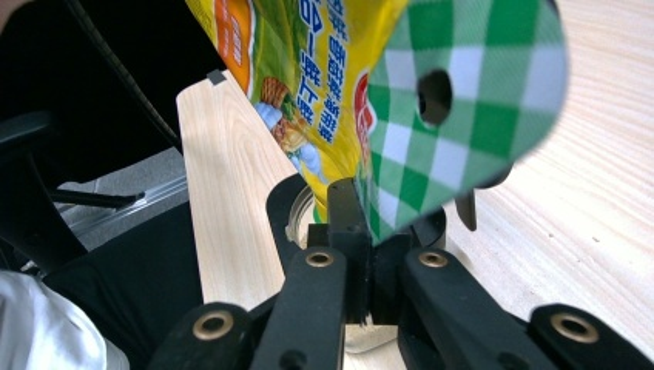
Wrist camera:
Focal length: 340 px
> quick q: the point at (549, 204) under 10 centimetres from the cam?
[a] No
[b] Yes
a
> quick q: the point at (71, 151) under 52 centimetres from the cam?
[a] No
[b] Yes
a
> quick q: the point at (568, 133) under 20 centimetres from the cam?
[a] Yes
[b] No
b
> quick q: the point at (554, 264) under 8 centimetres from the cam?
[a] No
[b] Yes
a
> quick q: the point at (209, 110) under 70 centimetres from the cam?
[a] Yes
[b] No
a
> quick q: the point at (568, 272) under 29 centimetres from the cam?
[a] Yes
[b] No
a
